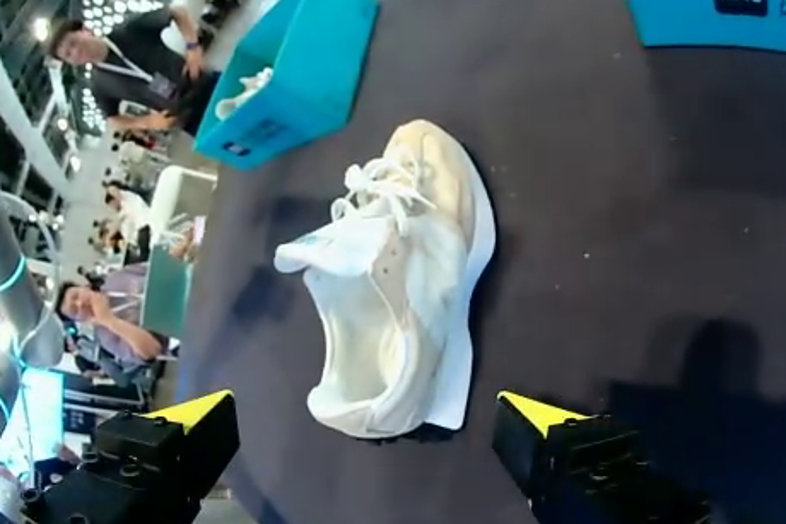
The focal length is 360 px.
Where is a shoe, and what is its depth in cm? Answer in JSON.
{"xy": [395, 277], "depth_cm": 23.3}
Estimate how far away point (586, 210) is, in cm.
23.8
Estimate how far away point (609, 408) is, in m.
0.194
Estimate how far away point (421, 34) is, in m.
0.429
